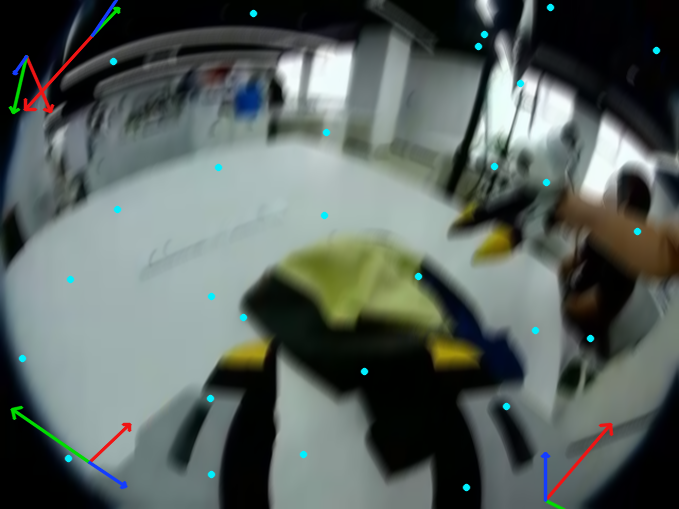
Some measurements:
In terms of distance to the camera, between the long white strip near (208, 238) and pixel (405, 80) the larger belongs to pixel (405, 80).
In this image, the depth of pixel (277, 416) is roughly 15.8 cm.
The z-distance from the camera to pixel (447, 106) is 348.7 cm.
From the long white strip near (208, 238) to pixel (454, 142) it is 279.2 cm.
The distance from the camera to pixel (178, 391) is 14.4 cm.
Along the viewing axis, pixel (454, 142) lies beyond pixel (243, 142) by 35.5 cm.
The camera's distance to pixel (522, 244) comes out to 19.3 cm.
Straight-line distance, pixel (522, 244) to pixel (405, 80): 515.6 cm.
